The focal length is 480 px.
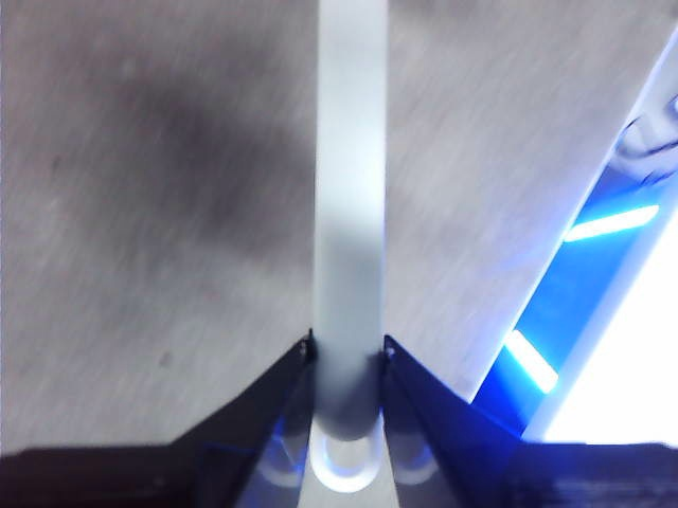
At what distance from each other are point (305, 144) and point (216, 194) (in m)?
0.054

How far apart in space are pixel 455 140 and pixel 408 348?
0.111 metres

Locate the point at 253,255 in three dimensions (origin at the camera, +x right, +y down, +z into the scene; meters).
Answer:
(-0.049, 0.000, 0.254)

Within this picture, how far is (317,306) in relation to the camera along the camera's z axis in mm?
117

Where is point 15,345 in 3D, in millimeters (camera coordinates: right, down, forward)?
(-182, 50, 264)

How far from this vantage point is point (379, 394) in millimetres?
119

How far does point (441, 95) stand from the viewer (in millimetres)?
248

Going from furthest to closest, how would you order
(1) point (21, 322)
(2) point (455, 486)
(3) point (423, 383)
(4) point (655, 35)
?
1. (1) point (21, 322)
2. (4) point (655, 35)
3. (3) point (423, 383)
4. (2) point (455, 486)

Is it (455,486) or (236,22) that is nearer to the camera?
(455,486)

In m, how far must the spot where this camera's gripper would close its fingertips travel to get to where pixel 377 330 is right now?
0.021

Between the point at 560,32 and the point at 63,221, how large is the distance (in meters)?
0.278

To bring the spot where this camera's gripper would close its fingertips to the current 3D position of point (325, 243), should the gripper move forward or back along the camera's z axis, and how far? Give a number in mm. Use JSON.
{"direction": "back", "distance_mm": 18}

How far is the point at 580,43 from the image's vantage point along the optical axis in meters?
0.244

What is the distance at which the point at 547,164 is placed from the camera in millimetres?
247

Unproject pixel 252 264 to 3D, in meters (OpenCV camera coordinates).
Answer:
(-0.050, 0.005, 0.255)

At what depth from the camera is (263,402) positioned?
0.093 m

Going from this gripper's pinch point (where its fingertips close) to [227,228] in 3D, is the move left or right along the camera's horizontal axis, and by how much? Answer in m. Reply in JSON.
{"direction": "left", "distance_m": 0.063}

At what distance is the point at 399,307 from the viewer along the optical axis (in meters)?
0.252

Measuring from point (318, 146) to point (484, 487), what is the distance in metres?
0.080

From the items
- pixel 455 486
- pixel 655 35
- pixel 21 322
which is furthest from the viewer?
pixel 21 322

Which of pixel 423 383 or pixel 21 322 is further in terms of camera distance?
pixel 21 322

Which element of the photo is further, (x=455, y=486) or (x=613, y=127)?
(x=613, y=127)

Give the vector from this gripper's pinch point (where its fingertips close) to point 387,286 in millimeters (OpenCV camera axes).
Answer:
(21, -10, 119)

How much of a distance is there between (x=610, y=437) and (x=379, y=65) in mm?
230

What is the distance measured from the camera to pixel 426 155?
24.9cm

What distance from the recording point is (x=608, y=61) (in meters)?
0.243

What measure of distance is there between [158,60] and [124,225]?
0.090m
